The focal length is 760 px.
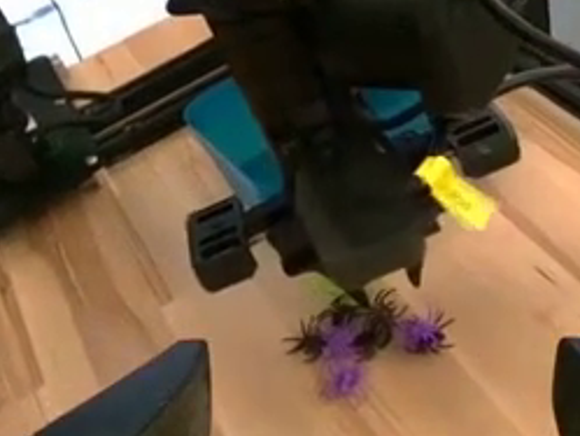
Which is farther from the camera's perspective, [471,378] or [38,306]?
[38,306]

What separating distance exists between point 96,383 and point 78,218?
16.5 centimetres

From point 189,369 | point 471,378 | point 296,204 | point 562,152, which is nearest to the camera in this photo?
point 189,369

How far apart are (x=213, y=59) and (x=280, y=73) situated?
364mm

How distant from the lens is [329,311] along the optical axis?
47.3 centimetres

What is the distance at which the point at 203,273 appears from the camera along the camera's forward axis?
0.40 metres

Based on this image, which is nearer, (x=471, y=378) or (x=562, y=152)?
(x=471, y=378)

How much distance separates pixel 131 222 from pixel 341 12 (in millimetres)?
328

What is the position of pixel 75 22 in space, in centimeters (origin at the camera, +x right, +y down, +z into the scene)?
(-73.2, -67.1, 264.4)

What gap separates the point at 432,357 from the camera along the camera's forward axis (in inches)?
17.03

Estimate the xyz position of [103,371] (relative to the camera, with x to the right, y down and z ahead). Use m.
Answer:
(-0.120, 0.100, 0.492)

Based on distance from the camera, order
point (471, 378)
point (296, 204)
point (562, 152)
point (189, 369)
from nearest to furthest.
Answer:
point (189, 369), point (296, 204), point (471, 378), point (562, 152)

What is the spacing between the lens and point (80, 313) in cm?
53.5

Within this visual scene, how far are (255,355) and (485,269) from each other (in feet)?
0.50

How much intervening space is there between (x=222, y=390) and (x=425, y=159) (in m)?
0.19

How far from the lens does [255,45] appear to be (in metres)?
0.33

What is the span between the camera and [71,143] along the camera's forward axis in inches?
24.45

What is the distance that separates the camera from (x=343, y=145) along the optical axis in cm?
35.8

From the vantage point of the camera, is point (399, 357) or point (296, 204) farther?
point (399, 357)

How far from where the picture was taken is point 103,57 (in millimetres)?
757

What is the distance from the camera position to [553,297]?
1.434 ft

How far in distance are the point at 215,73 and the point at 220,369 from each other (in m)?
0.31

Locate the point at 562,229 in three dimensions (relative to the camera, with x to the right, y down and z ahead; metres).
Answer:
(0.172, 0.007, 0.468)
